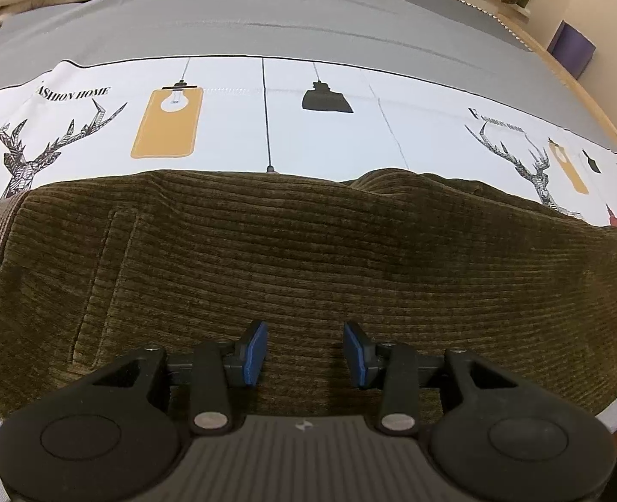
depth to the surface at (x=495, y=238) = 22 centimetres
the surface at (x=482, y=251) distance from viewpoint = 21 centimetres
real distance the surface at (x=49, y=279) to the surface at (x=482, y=251) = 29 centimetres
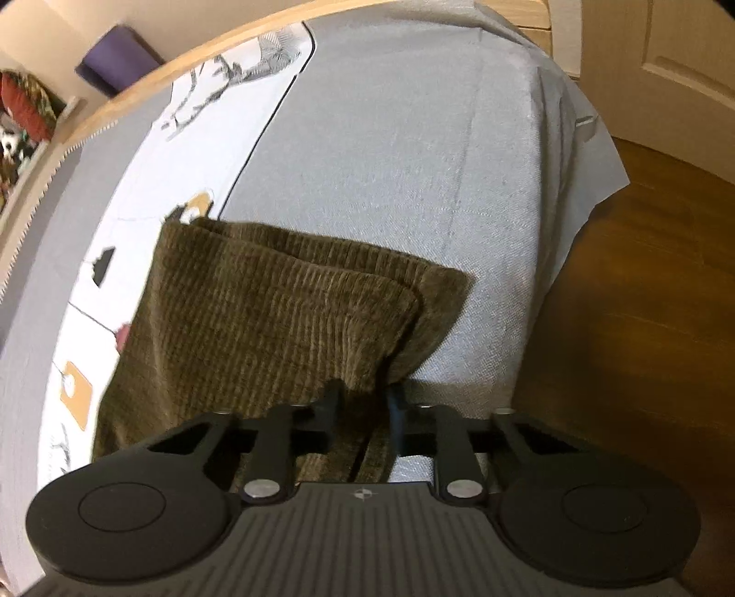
depth to the surface at (x=483, y=504) = 5 centimetres
the surface at (x=598, y=256) distance from viewpoint = 60 centimetres
real distance the surface at (x=247, y=44) to the surface at (x=598, y=256) = 76 centimetres
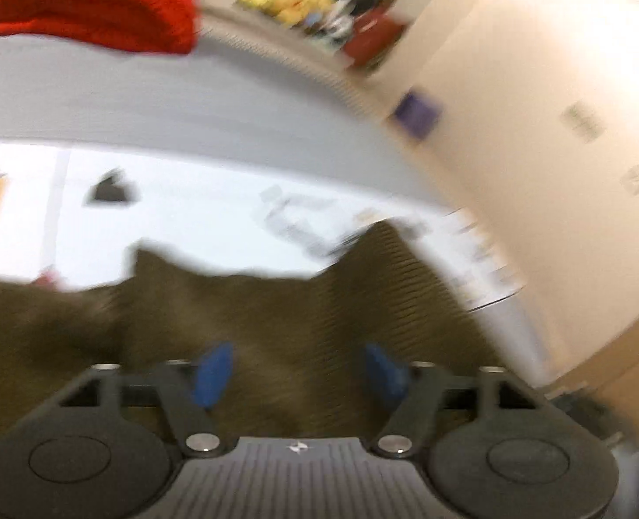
depth to the surface at (x=200, y=151) = 47 centimetres
the surface at (x=585, y=243) distance from viewpoint = 105 centimetres
real distance the surface at (x=565, y=221) to the surface at (x=585, y=243) = 13 centimetres
